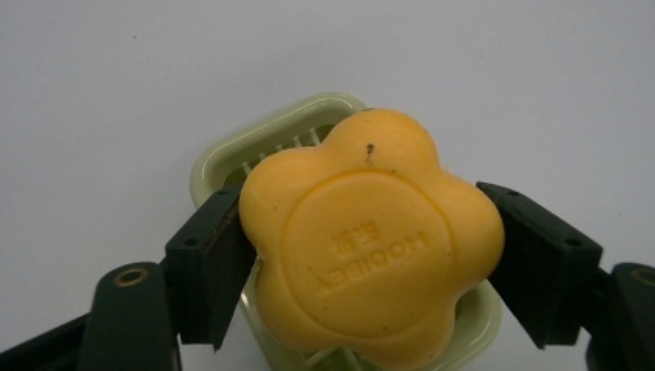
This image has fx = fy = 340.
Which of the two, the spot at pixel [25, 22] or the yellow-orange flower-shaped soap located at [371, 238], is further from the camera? The spot at pixel [25, 22]
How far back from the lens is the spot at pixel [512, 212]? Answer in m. 0.080 metres
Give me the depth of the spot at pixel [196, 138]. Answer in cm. 18.1 centimetres
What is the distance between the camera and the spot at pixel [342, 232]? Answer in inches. 2.7 inches
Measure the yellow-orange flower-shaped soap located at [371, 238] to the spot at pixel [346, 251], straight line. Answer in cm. 0.6 centimetres
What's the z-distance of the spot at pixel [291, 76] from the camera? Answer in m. 0.197 metres
